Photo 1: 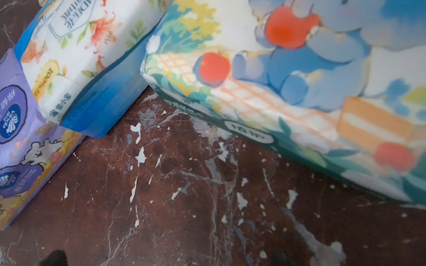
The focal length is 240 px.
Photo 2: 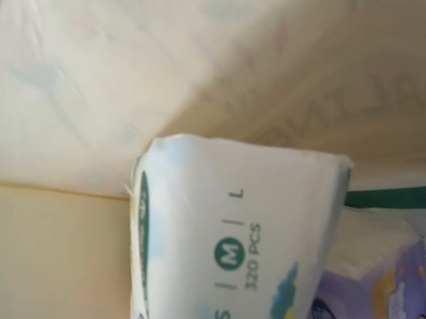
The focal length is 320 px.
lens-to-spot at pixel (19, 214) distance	118mm
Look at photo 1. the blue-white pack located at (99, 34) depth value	136mm
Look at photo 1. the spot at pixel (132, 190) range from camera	179mm
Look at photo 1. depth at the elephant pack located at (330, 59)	102mm
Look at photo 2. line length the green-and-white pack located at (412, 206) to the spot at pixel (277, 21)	92mm
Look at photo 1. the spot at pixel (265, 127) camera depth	112mm
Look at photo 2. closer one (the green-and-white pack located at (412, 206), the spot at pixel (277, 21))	the spot at pixel (277, 21)
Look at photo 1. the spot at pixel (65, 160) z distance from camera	206mm
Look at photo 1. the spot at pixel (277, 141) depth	121mm
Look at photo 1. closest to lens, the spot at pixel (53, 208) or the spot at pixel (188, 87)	the spot at pixel (188, 87)
